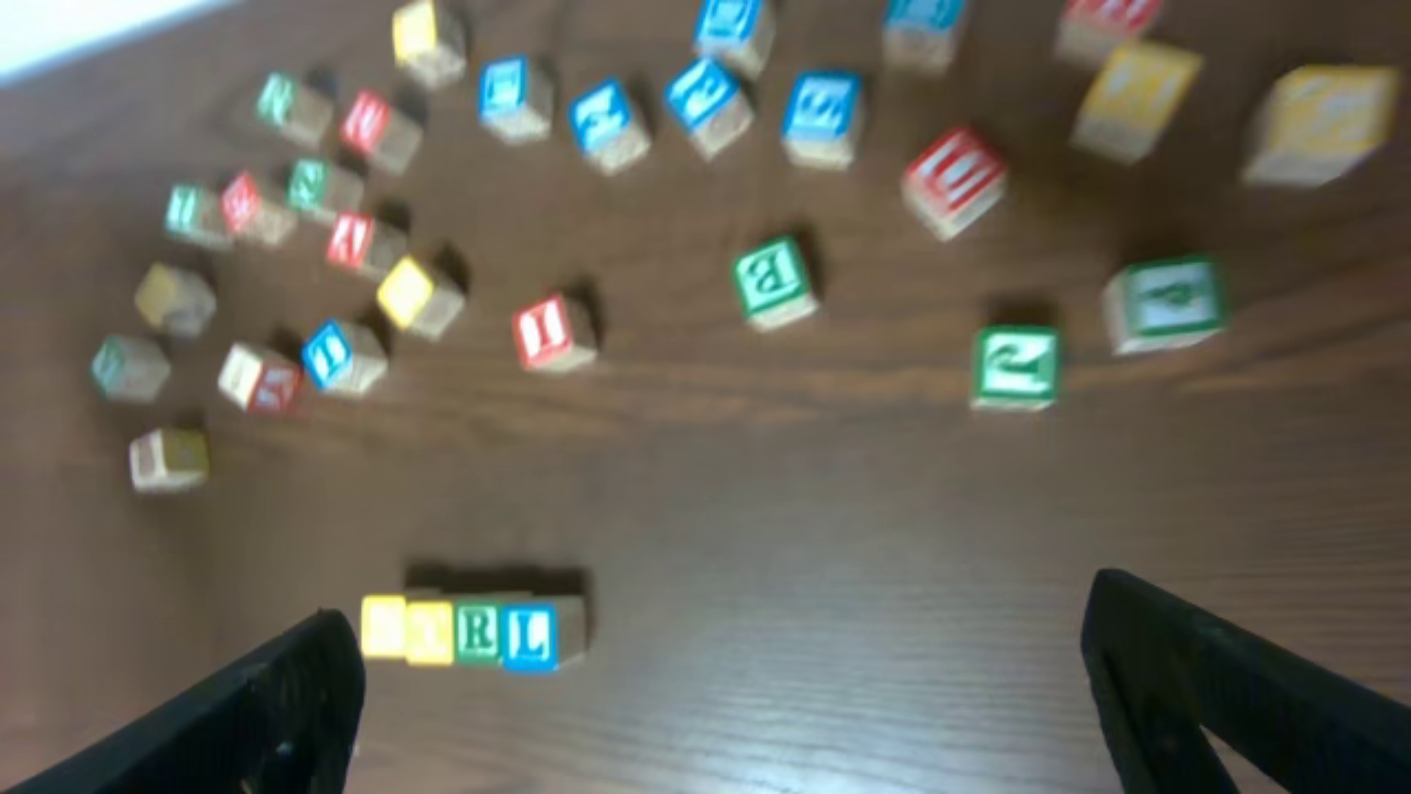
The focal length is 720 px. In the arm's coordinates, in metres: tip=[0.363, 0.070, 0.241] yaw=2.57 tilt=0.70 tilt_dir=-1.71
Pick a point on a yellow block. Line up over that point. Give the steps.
Yellow block: pixel (384, 607)
Spot straight below the gripper: (885, 570)
Offset right in the picture ≈ -0.258 m
Offset up in the picture ≈ -0.023 m
Picture right, in the arm's axes = (cos(yaw), sin(yaw)) = (cos(2.57), sin(2.57)) = (-0.841, 0.541)
Picture up, in the arm's axes = (-sin(yaw), cos(yaw)) = (-0.541, -0.841)
Move = offset right * picture right + offset up * picture up = -0.258 * (-0.841, 0.541) + (-0.023) * (-0.541, -0.841) = (0.229, -0.120) m
Goal = tip + move = (0.363, 0.070) + (0.229, -0.120) = (0.592, -0.050) m
Distance to move = sqrt(0.229^2 + (-0.120)^2) = 0.259 m
Lined up before moving (within 0.02 m)? 0.259 >= 0.02, so no
